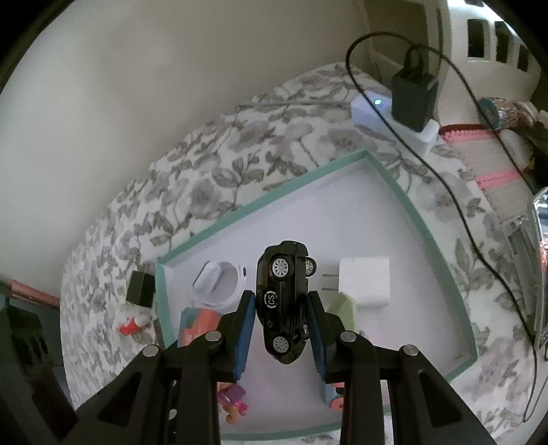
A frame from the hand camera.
Input: How far back from the spot at [123, 264] is the spot at [127, 163] along the optical axis? In cm, please.
Output: roughly 9 cm
Input: Answer this for the image: the spot at [221, 165] closer to the camera than the spot at [268, 400]? Answer yes or no.
Output: no
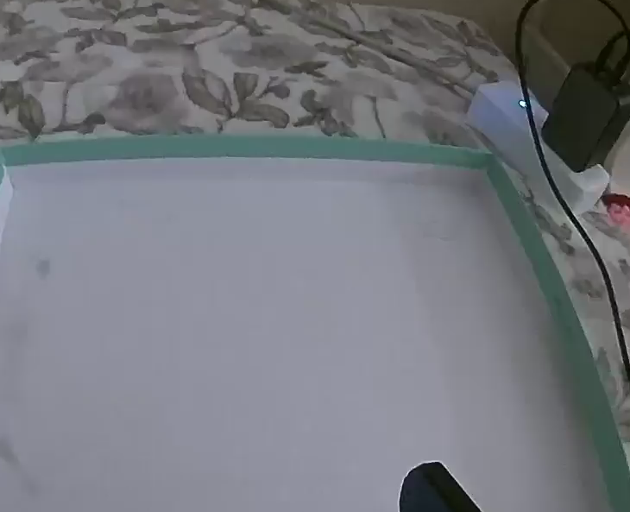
Input: How far back from the spot at [109, 259] is the spot at [463, 222] along the optical axis? In cm, please.
Output: roughly 7 cm
Input: Answer this for the image: the spot at [11, 312] closer to the camera than the spot at [300, 87]? Answer yes or no.
Output: yes
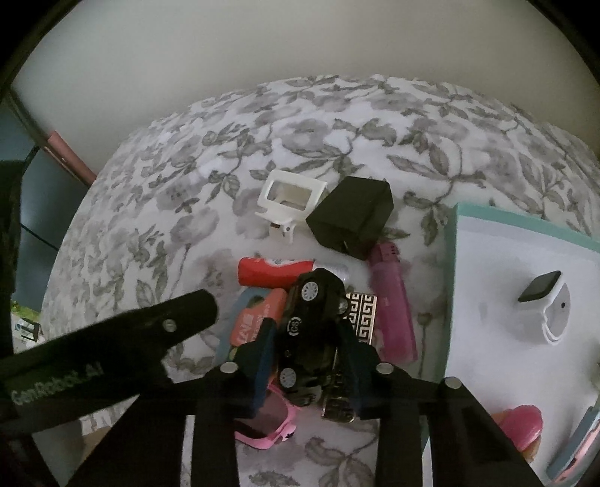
Input: How far back from the spot at [346, 316] is the spot at [140, 298] along the optical axis? In cm, please.
Output: roughly 8 cm
Input: Answer this for the image: the spot at [362, 108] closer to the camera than the spot at [252, 456]? Answer yes or no.
Output: no
